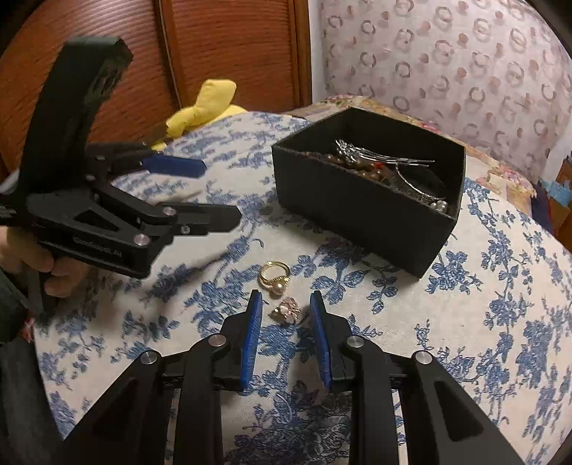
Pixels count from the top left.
What distance is there between the yellow plush toy at (206, 104) and pixel (419, 91)? Answer: 1760mm.
Say the depth of the yellow plush toy at (206, 104). Answer: 533mm.
Distance of pixel (268, 373) from the lens? Answer: 105mm.
distance from camera to the pearl at (274, 275)? Answer: 147mm.
